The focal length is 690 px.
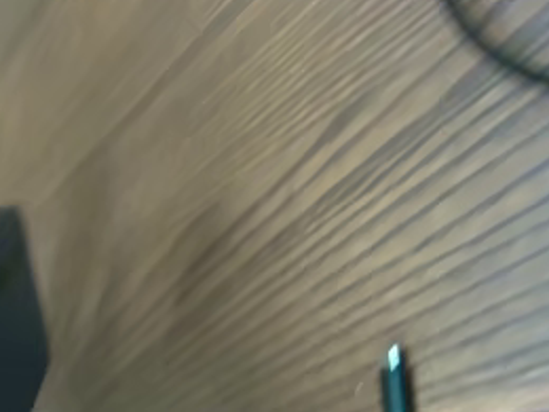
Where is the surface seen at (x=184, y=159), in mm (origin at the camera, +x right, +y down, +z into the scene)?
(-49, -25, 367)

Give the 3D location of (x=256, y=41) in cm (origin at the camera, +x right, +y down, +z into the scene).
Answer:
(-1.0, -7.9, 33.8)

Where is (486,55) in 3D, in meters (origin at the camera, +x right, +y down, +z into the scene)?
(0.070, -0.050, 0.250)

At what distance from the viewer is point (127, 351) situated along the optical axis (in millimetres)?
379

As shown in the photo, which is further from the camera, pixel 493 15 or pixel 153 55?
pixel 153 55

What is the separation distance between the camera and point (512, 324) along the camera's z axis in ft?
0.75

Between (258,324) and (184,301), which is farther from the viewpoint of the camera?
(184,301)

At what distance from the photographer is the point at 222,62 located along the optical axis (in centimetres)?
35.5

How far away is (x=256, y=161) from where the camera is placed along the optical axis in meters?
0.33

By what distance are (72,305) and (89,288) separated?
2.4 cm

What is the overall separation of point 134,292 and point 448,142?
0.20m

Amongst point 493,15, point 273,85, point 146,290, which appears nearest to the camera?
point 493,15

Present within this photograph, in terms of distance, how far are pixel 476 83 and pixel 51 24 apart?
1.216 ft

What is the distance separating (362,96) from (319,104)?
2.2 centimetres

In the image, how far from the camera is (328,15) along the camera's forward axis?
12.07 inches

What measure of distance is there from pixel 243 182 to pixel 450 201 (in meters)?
0.11

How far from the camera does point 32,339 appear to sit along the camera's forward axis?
25.1 cm

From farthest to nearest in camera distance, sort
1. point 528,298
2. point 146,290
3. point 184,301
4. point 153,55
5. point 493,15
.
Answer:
point 153,55 > point 146,290 > point 184,301 > point 493,15 > point 528,298

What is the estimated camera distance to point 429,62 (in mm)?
266

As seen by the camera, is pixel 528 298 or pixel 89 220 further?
pixel 89 220

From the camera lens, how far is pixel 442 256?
249 millimetres

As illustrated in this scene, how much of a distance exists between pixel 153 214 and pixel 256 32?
0.371ft

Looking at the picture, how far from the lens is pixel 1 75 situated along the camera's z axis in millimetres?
577
